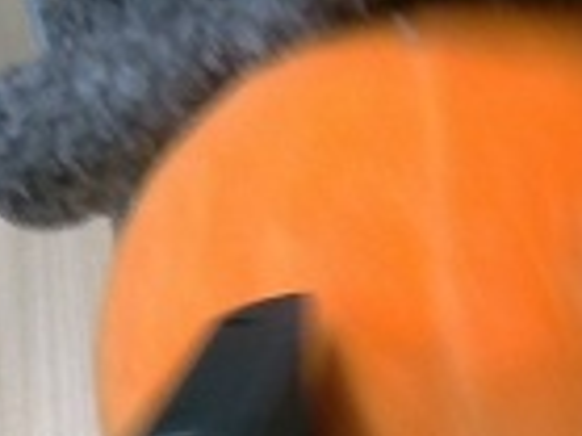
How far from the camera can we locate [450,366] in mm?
111

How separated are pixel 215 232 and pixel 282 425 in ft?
0.141

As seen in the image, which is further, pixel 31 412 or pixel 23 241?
pixel 23 241

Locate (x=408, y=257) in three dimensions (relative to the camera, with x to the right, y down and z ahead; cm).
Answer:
(1.5, 0.5, 11.6)

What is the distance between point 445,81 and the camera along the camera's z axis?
12.8cm

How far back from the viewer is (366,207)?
4.79 inches

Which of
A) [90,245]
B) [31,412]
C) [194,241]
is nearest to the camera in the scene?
[194,241]

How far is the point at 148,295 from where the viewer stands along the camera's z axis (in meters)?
0.121

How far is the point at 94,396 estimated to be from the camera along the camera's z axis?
0.233 meters

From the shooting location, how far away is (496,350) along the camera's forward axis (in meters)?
0.110

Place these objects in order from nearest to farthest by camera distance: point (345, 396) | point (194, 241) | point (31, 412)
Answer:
point (345, 396)
point (194, 241)
point (31, 412)

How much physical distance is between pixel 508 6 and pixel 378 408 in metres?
0.072

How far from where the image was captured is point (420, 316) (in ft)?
0.372

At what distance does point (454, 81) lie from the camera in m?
0.128

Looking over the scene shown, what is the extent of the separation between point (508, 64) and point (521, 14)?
0.50 inches

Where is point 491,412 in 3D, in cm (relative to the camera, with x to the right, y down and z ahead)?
(2.5, 2.4, 10.8)

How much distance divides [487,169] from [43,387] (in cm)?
15.5

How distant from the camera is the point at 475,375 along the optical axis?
10.9cm

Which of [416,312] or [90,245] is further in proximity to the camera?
[90,245]

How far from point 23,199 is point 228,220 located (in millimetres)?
64

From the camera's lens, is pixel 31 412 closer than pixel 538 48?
No

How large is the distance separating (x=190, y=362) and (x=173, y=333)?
28mm

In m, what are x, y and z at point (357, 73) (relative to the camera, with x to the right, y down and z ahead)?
(0.010, -0.021, 0.133)
